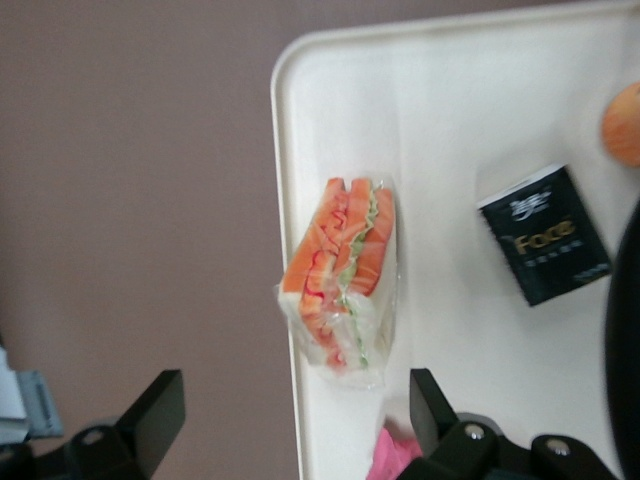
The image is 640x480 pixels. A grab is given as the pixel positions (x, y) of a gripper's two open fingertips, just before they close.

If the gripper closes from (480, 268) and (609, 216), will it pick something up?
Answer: Yes

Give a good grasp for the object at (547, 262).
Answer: [[480, 257], [596, 203]]

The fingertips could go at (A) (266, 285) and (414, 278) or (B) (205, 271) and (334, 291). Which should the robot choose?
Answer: A

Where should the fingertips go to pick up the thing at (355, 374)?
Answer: [[274, 289], [404, 302]]

